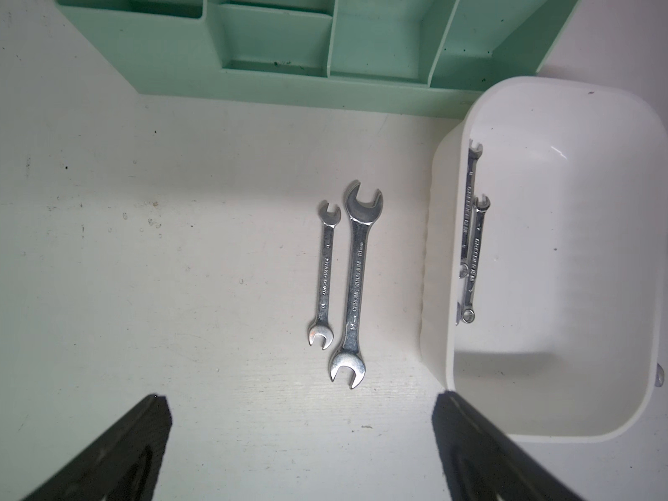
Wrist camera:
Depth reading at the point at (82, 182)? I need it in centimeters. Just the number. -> 21.8
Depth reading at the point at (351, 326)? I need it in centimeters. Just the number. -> 25.9
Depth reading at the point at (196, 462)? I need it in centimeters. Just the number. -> 24.1
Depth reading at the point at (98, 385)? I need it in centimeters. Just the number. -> 22.4
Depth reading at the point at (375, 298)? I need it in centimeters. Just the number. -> 26.6
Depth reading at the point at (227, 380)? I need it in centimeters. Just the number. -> 24.4
